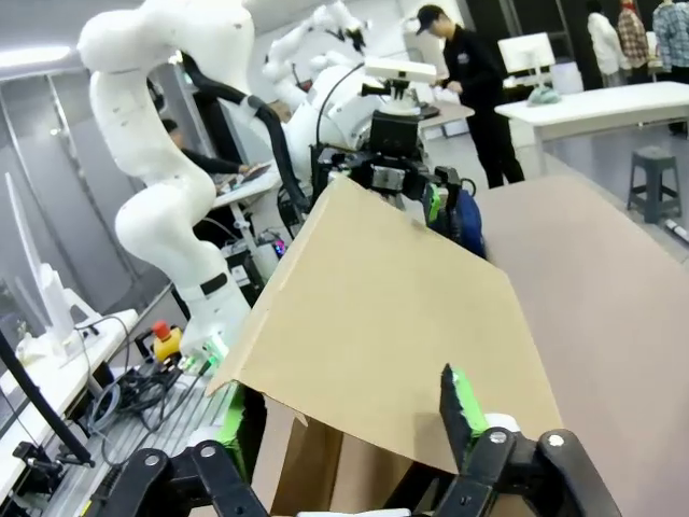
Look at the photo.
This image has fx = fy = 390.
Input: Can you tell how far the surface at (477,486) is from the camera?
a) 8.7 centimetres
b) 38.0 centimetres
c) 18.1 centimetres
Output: a) 8.7 centimetres
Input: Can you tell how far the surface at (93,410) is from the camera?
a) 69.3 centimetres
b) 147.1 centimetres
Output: a) 69.3 centimetres
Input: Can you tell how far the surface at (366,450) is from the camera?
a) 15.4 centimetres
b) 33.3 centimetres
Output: b) 33.3 centimetres
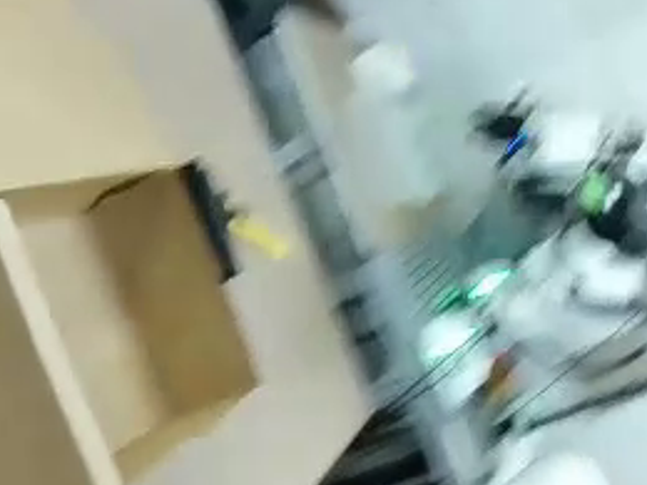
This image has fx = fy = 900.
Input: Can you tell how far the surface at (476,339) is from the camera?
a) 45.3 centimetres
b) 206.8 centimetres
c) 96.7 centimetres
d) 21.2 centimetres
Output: b) 206.8 centimetres
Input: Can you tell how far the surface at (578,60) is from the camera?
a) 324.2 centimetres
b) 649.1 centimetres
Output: a) 324.2 centimetres
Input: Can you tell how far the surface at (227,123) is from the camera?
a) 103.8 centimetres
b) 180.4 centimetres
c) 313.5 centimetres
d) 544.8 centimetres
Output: a) 103.8 centimetres
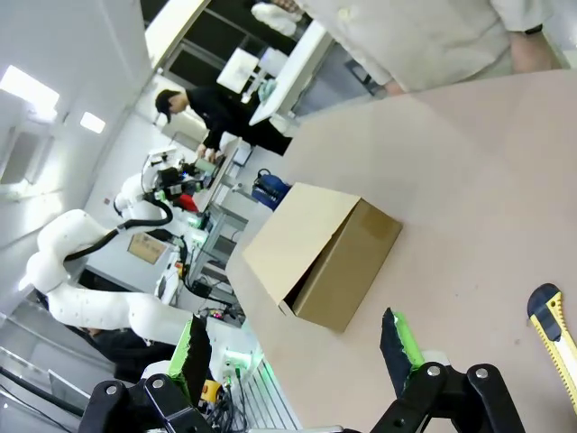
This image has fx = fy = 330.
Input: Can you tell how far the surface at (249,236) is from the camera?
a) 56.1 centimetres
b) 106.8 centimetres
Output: b) 106.8 centimetres
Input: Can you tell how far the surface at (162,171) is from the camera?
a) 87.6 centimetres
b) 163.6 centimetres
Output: a) 87.6 centimetres
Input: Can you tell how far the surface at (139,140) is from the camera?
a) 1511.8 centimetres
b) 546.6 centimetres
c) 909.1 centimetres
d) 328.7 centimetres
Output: b) 546.6 centimetres
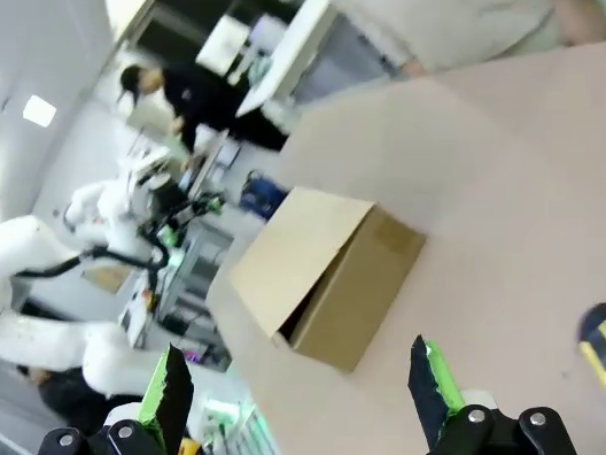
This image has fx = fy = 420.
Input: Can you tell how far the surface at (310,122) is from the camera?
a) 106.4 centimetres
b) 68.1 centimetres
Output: a) 106.4 centimetres
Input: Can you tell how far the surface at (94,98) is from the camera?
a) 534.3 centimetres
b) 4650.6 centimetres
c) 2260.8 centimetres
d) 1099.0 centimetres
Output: a) 534.3 centimetres
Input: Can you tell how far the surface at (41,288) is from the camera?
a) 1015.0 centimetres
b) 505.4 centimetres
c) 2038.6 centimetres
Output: b) 505.4 centimetres
